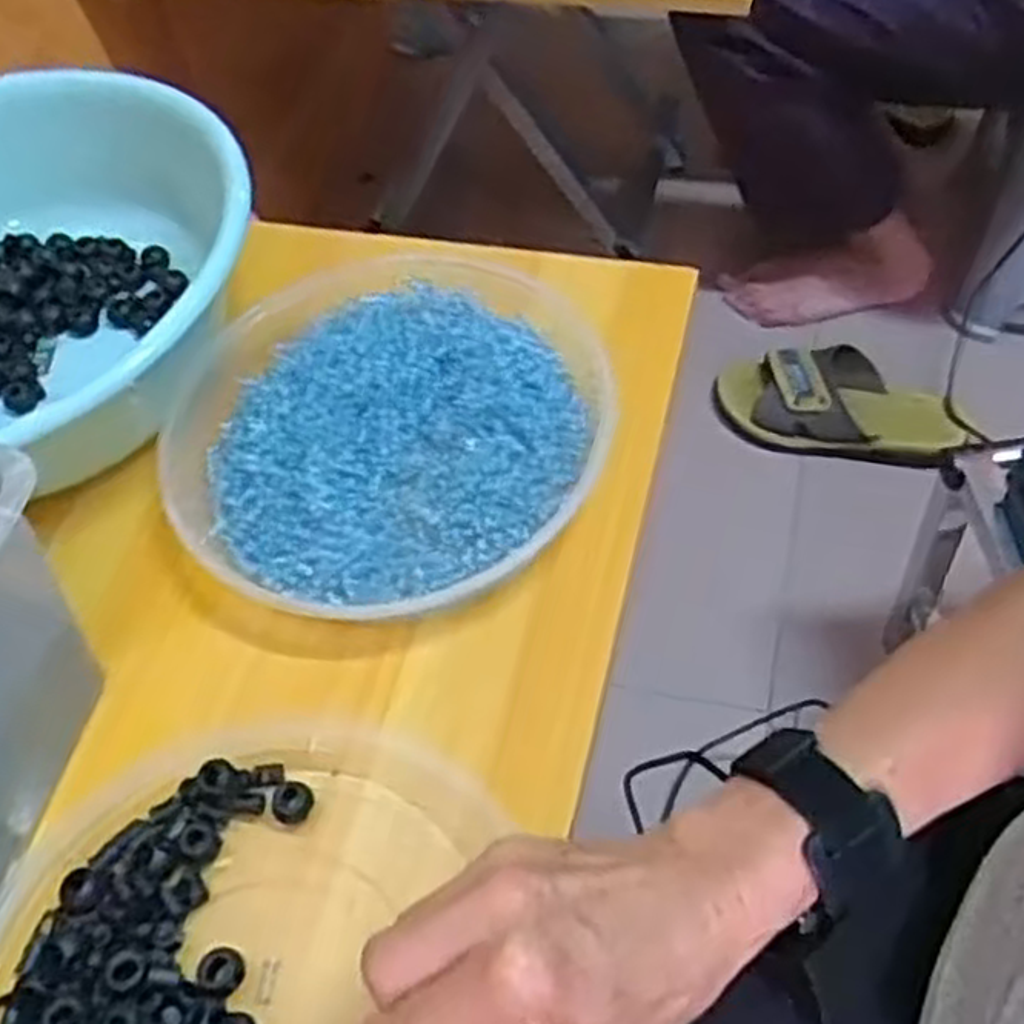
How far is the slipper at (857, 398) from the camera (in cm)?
115.8
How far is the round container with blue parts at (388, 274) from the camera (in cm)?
56.8
